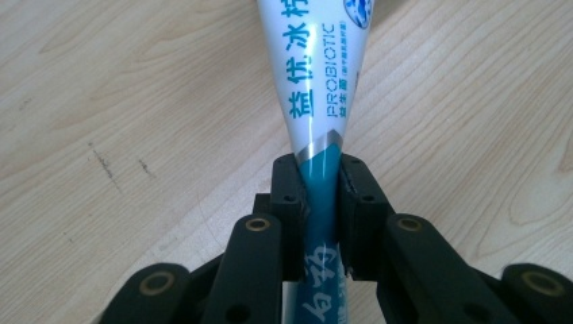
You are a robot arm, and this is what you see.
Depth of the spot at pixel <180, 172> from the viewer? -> 184 millimetres
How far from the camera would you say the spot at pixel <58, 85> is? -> 201 millimetres
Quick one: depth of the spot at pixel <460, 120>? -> 177 millimetres
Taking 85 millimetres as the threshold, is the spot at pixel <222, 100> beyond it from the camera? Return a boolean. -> True
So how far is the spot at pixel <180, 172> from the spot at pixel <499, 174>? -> 192 millimetres
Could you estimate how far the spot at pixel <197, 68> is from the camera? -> 196 millimetres
